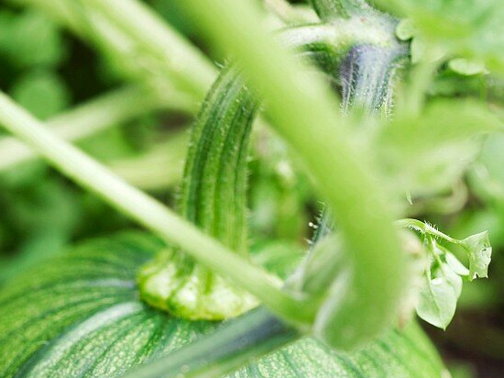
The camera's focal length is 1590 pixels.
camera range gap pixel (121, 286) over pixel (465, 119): 24.0 centimetres
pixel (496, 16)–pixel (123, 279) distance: 26.0 centimetres
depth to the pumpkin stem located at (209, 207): 60.6 centimetres
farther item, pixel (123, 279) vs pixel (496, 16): Pixel (123, 279)
